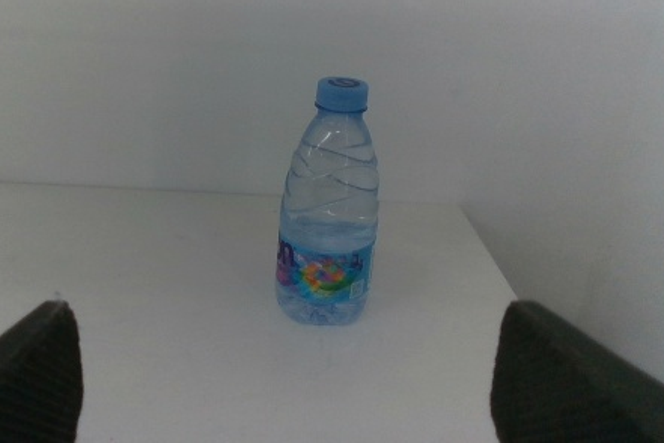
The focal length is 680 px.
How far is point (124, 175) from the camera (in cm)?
65.9
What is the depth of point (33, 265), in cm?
52.7
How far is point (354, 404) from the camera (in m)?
0.409
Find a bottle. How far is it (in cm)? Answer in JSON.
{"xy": [328, 210], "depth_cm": 43.7}
